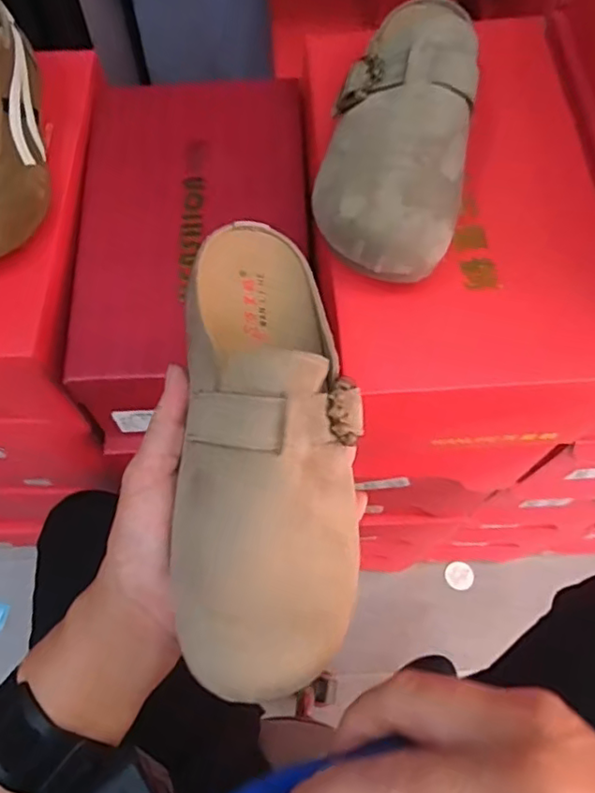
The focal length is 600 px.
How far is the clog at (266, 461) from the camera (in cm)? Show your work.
Endpoints: (275, 229), (254, 704)
True span ≈ 21.6 cm
Span in the image = √((275 - 254)² + (704 - 229)²) = 475 px
Depth = focal length × true span / span in the image = 600 × 21.6 / 475 = 27.3 cm
